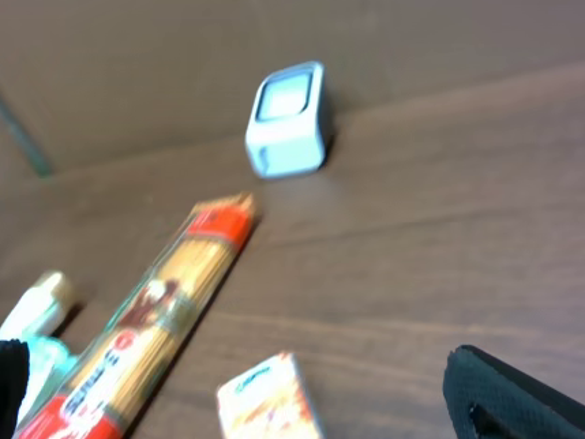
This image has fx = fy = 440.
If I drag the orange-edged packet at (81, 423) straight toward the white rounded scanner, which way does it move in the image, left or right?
Right.
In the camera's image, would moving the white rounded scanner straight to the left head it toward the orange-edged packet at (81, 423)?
Yes.
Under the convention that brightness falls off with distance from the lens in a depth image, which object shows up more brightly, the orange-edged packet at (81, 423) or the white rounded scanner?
The orange-edged packet.
